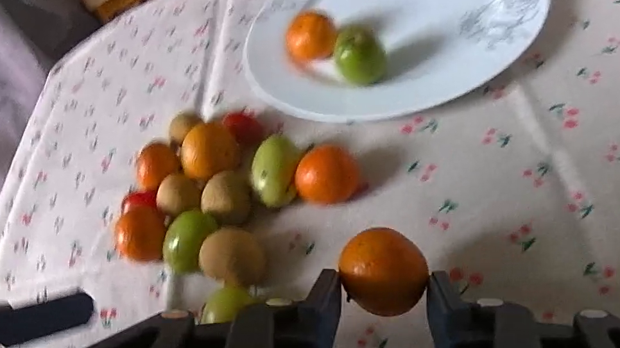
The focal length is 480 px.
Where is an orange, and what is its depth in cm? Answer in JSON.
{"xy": [382, 269], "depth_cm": 13.4}
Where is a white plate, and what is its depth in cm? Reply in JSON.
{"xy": [453, 3], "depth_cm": 29.7}
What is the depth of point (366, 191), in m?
0.23
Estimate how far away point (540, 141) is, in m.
0.22
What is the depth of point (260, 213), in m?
0.24
